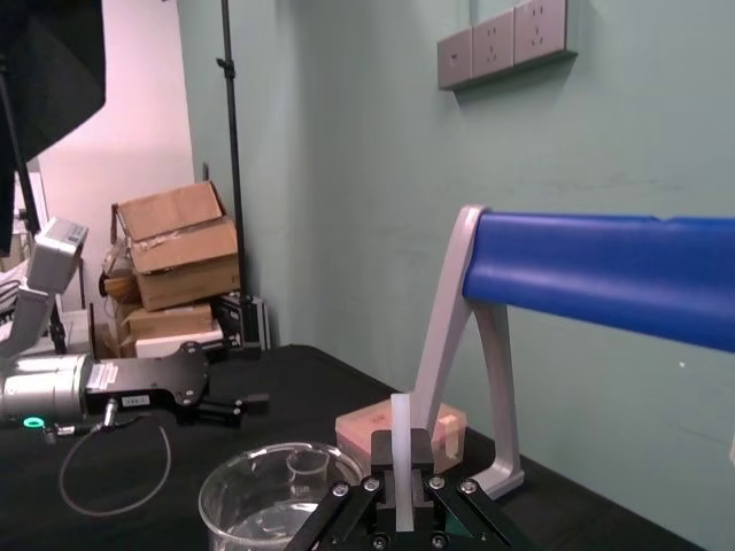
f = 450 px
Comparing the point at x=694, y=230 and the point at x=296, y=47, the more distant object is the point at x=296, y=47.
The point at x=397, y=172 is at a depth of 1.0 meters.
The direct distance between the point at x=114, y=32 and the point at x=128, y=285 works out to 1.3 meters.
